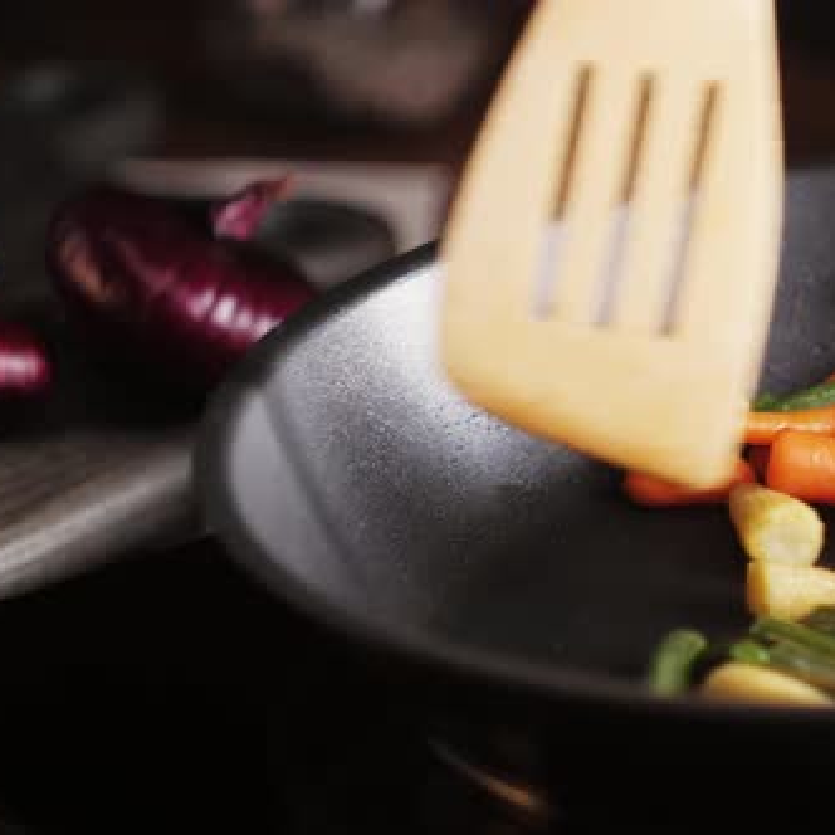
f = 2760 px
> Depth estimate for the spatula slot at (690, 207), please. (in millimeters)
~603 millimeters
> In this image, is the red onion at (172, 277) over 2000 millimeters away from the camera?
no
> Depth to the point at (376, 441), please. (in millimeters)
~695 millimeters
